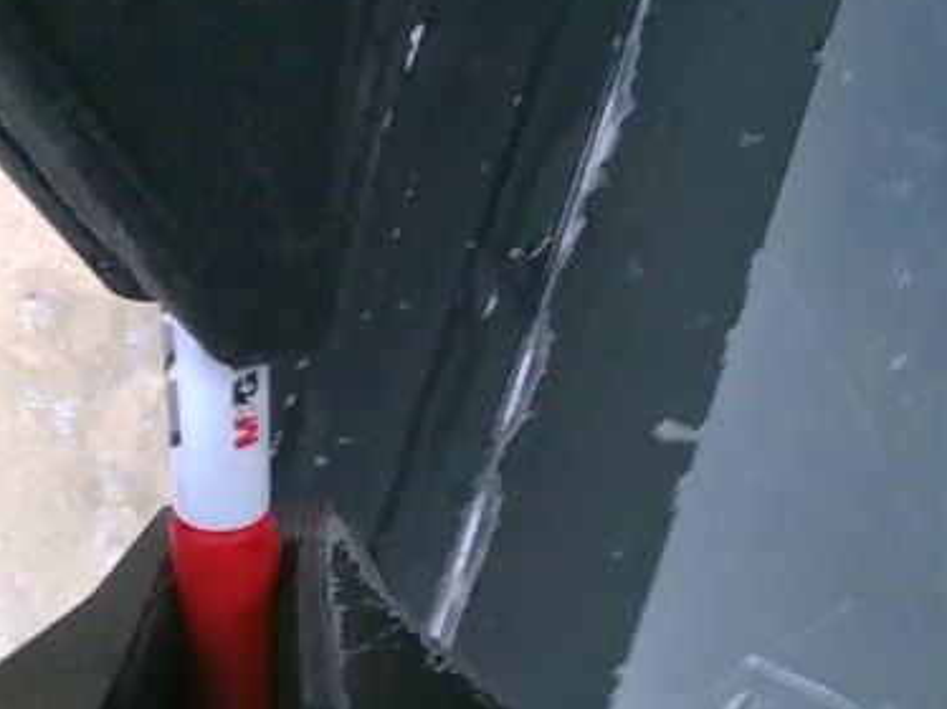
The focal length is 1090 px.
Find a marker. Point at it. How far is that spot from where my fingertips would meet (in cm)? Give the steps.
Where the fingertips would meet: at (256, 518), depth ≈ 14.8 cm
Marker: at (229, 550), depth ≈ 11.0 cm
Forward = object depth − fingertip depth = 11.0 − 14.8 = -3.8 cm
Right of the fingertips ≈ -0.1 cm
Down from the fingertips ≈ -0.3 cm
Straight-line distance = √(forward² + right² + down²) = √((-3.8)² + (-0.1)² + (-0.3)²) = 3.8 cm
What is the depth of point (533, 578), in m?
0.270
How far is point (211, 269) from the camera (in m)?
0.084
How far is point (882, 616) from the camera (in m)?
0.282
